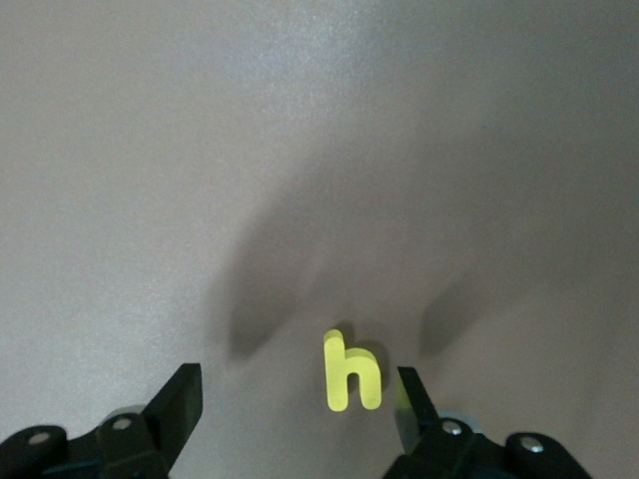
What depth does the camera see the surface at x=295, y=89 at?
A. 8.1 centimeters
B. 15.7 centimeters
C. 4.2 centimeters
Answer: B. 15.7 centimeters
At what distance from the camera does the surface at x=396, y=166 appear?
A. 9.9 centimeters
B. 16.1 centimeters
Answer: B. 16.1 centimeters
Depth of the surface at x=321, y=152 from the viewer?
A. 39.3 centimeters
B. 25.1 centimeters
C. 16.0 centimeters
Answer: C. 16.0 centimeters
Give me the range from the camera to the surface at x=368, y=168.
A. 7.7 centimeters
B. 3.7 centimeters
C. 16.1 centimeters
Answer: C. 16.1 centimeters
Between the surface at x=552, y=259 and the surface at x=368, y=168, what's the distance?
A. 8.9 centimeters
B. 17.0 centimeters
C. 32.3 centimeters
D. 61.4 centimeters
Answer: A. 8.9 centimeters
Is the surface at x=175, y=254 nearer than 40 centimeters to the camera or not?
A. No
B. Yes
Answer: B. Yes
